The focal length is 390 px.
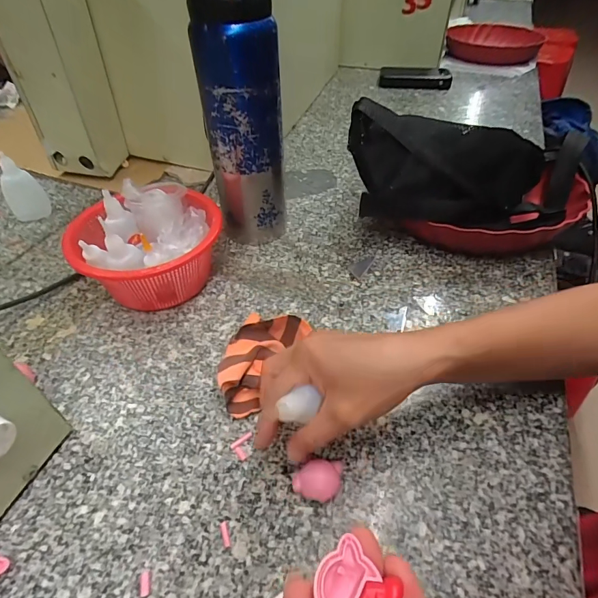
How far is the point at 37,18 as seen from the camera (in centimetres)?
42.4

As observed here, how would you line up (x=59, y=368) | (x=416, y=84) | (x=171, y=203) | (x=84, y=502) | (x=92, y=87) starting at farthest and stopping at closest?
(x=416, y=84) > (x=92, y=87) > (x=171, y=203) > (x=59, y=368) > (x=84, y=502)

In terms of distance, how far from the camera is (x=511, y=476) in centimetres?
28.5

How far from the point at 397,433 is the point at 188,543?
169 millimetres

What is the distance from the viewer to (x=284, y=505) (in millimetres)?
273

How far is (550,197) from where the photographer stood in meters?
0.477

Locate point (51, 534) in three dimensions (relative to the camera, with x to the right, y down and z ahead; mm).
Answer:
(-167, 159, 263)

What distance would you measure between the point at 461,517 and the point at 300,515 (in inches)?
4.34

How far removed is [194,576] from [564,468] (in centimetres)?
26.9

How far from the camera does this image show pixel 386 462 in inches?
11.53

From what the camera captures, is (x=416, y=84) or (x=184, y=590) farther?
(x=416, y=84)

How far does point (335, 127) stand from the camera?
73.4cm

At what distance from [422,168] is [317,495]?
338 millimetres

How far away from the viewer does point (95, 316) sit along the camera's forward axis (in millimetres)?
403

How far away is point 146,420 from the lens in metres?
0.320

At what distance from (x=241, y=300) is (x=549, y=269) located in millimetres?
348

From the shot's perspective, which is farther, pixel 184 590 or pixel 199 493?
pixel 199 493

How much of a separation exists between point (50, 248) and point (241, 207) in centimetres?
25.2

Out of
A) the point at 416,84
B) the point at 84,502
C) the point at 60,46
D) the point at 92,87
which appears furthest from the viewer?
the point at 416,84

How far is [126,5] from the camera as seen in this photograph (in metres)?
0.454

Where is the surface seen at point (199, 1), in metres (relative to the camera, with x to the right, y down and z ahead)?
(-0.081, -0.242, 0.317)

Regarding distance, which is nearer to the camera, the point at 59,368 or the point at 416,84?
the point at 59,368

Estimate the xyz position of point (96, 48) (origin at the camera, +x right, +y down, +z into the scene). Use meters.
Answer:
(-0.263, -0.325, 0.506)
